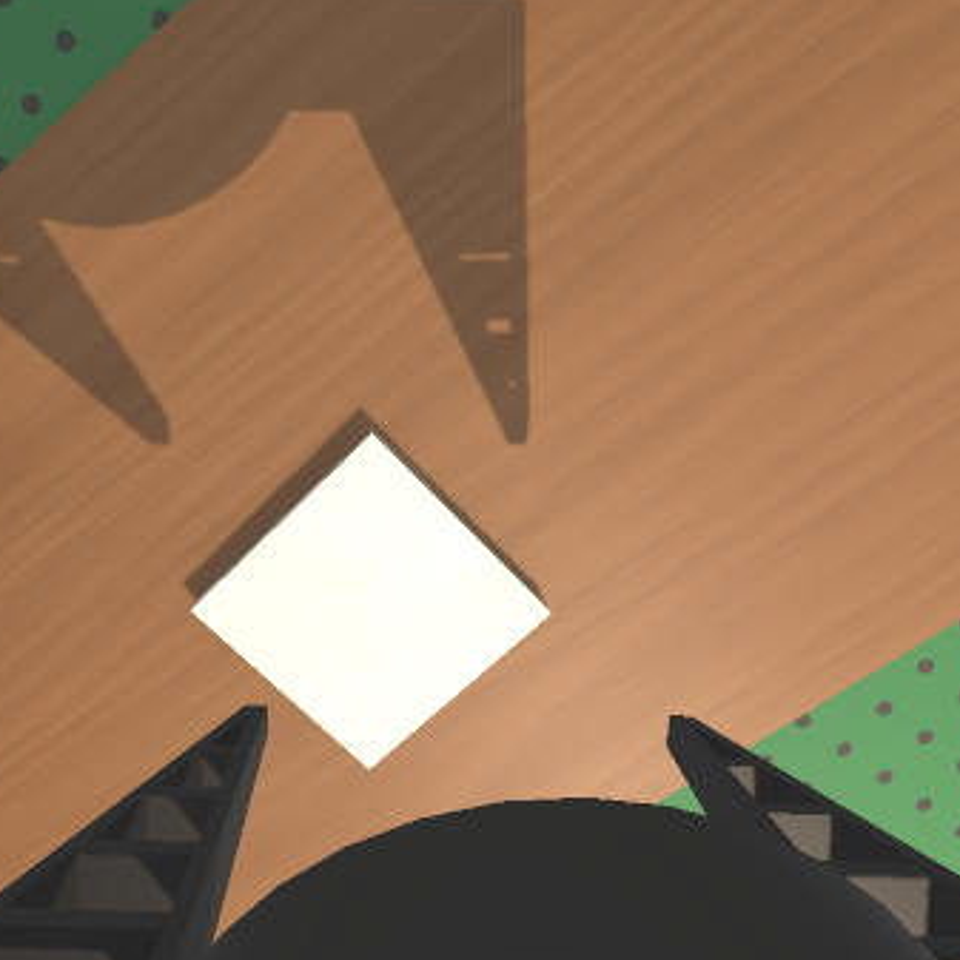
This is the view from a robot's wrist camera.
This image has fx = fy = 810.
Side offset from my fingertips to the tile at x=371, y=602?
Left by 0.7 inches.
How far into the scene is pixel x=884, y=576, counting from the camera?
7.9 inches.
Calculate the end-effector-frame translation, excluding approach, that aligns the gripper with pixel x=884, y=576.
Right by 4.3 inches; up by 0.5 inches.
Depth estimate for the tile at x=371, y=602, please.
7.8 inches.
